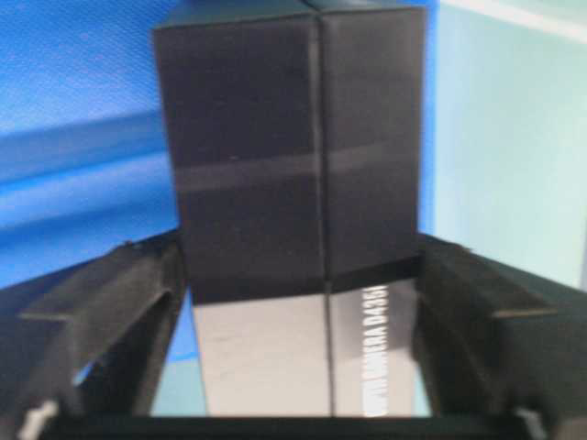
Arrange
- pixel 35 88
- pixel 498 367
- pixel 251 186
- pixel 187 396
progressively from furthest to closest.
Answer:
pixel 187 396
pixel 35 88
pixel 251 186
pixel 498 367

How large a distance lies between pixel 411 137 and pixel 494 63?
4.64 inches

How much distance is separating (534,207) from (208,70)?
0.177 metres

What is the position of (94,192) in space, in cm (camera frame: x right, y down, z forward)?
(-6.5, -0.8, 20.0)

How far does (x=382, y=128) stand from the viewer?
0.362ft

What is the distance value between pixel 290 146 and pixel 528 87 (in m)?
0.142

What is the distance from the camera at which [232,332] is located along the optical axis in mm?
127

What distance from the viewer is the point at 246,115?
10.6 centimetres

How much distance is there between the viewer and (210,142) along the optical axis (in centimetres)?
10.8

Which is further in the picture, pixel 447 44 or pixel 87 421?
pixel 447 44

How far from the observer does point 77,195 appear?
20.0 cm

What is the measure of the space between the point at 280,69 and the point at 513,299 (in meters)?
0.057

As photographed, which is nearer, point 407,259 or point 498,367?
point 498,367

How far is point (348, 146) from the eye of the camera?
11.1 cm

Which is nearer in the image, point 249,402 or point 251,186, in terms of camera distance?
point 251,186

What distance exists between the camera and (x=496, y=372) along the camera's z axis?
0.093 meters

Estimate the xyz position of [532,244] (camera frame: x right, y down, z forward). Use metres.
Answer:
(0.102, 0.012, 0.241)

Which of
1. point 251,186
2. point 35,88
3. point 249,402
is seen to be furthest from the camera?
point 35,88

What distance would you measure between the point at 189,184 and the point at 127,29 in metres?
0.084

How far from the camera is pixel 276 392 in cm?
13.5

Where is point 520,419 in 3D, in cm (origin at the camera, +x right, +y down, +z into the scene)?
(3.4, 3.0, 8.5)

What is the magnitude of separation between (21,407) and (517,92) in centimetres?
19.4

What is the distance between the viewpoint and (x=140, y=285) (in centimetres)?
12.4
